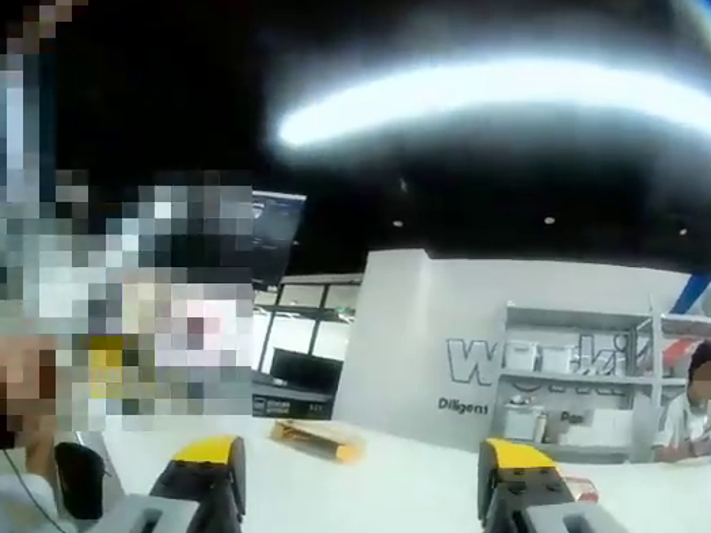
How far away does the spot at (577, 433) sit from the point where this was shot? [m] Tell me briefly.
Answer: It's about 1.44 meters away.
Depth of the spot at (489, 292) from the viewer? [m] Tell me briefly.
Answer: It's 2.91 meters away.
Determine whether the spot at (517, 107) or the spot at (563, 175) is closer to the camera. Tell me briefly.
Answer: The spot at (517, 107) is in front.
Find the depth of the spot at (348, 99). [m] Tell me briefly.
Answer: Somewhere near 1.64 meters.
